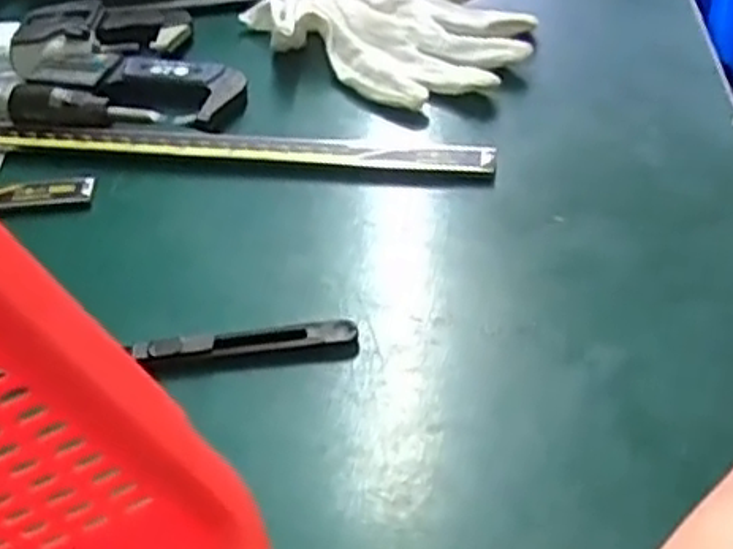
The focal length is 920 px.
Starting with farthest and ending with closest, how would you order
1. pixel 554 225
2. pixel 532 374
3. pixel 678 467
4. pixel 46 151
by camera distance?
1. pixel 46 151
2. pixel 554 225
3. pixel 532 374
4. pixel 678 467

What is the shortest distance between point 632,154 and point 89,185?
245mm

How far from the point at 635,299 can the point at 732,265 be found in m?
0.045

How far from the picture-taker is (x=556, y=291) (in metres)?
0.362

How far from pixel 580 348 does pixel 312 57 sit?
0.227 m

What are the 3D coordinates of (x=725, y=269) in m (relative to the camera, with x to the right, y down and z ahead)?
(0.140, -0.002, 0.363)

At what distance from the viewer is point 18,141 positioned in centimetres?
43.9

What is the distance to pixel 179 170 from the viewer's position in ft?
1.397

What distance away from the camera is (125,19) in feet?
1.643

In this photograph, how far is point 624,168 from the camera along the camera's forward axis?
0.407 m

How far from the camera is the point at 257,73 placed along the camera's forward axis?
1.612 feet

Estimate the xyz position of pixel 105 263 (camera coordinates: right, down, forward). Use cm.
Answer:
(-11.5, -0.5, 40.1)

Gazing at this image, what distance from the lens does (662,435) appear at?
31.0 cm

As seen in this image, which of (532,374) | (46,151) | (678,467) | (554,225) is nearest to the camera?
(678,467)

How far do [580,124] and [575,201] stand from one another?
56mm

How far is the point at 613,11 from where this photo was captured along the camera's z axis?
500 mm

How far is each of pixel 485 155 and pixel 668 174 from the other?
7.9cm

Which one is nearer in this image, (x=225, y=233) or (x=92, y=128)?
(x=225, y=233)

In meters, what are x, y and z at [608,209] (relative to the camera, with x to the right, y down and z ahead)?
(0.102, -0.027, 0.392)

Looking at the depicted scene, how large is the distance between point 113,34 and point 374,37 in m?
0.140

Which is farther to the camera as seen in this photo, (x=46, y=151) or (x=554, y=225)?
(x=46, y=151)

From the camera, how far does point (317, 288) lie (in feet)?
1.195

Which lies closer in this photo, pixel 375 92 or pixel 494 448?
pixel 494 448
